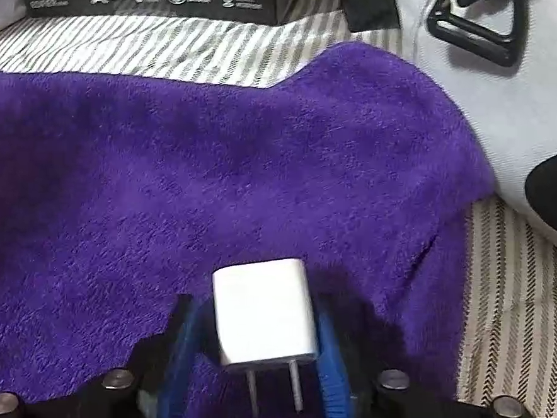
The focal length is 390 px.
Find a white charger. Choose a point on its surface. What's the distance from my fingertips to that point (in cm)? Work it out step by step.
Where the fingertips would meet: pixel (259, 313), depth ~ 12.9 cm
White charger: pixel (260, 300), depth ~ 10.6 cm
Forward = object depth - fingertip depth = 10.6 - 12.9 = -2.3 cm
Right of the fingertips ~ 0.0 cm
Down from the fingertips ~ -1.0 cm
Total distance = sqrt(forward**2 + right**2 + down**2) = sqrt((-2.3)**2 + 0.0**2 + (-1.0)**2) = 2.5 cm
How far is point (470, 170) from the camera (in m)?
0.107
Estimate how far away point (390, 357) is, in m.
0.108
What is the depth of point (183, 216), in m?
0.148
